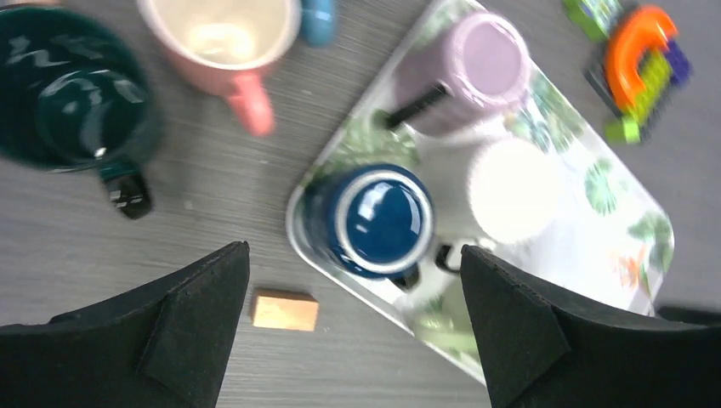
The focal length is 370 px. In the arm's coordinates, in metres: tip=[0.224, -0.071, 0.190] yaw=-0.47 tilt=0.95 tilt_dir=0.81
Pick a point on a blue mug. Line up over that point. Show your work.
Blue mug: pixel (378, 221)
Going straight down, the gripper lands at: (280, 230)
Gap right in the picture ≈ 0.051 m
Gap up in the picture ≈ 0.009 m
Picture right, in the arm's axes = (cos(yaw), sin(yaw)) = (cos(-0.47), sin(-0.47)) = (0.892, -0.453)
Picture up, in the arm's axes = (-sin(yaw), cos(yaw)) = (0.453, 0.892)
Move = gap right × picture right + gap up × picture up = 0.051 × (0.892, -0.453) + 0.009 × (0.453, 0.892) = (0.050, -0.015) m
Goal = tip + move = (0.224, -0.071) + (0.050, -0.015) = (0.274, -0.086) m
Length of the move = √(0.050² + (-0.015)²) = 0.052 m
Lined up already (within 0.02 m)? 0.052 ≥ 0.02, so no
